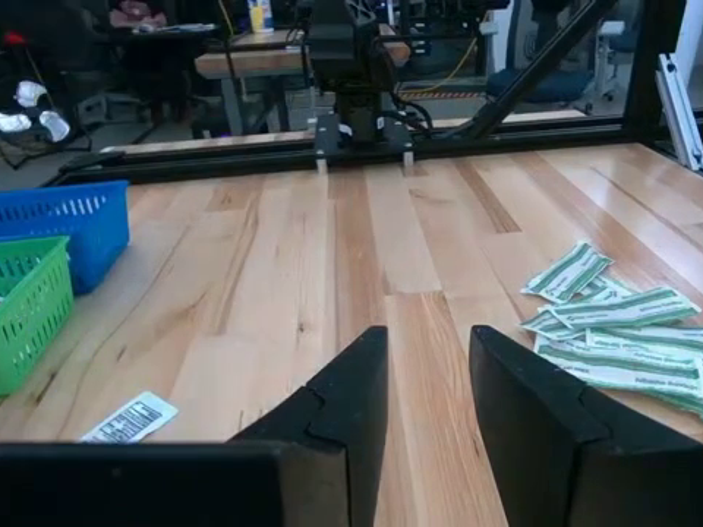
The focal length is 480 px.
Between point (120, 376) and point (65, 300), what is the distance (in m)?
0.089

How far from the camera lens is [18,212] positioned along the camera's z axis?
17.81 inches

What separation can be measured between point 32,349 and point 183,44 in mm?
3681

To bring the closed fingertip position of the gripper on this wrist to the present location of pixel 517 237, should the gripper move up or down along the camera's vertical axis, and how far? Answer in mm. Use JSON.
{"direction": "up", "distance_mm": 42}

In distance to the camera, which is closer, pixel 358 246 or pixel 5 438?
pixel 5 438

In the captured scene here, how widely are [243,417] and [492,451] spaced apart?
0.197 meters

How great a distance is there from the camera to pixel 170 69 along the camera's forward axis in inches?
138.93

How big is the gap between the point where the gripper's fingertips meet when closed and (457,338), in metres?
0.196

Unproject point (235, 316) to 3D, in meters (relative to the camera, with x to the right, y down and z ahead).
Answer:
(-0.082, 0.038, 0.342)

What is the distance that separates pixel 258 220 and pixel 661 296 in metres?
0.353

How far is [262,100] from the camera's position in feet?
8.258

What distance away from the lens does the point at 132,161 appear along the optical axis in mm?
637

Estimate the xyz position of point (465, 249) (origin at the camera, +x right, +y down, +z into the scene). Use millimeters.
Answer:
(95, -12, 391)

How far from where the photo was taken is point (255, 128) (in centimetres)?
213.3

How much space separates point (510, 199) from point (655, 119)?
265 mm

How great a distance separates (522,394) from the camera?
7.3cm

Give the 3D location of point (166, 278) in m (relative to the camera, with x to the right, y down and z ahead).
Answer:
(-0.150, 0.013, 0.398)

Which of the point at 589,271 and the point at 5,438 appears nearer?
the point at 5,438

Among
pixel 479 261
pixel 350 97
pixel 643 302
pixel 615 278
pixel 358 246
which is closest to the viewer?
pixel 643 302

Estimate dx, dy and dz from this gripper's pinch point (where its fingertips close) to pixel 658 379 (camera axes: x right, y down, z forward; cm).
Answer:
(14.6, 4.2, 13.2)

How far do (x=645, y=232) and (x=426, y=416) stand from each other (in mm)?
279

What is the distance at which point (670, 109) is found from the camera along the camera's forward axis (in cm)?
51.6

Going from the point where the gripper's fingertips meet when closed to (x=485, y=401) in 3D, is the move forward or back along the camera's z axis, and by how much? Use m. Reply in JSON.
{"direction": "back", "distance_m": 0.018}

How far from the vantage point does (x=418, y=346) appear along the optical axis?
0.293 m

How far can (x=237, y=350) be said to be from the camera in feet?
1.015

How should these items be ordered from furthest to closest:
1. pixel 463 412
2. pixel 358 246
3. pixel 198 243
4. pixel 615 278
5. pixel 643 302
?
pixel 198 243 > pixel 358 246 > pixel 615 278 > pixel 643 302 > pixel 463 412

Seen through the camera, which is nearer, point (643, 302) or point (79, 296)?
point (643, 302)
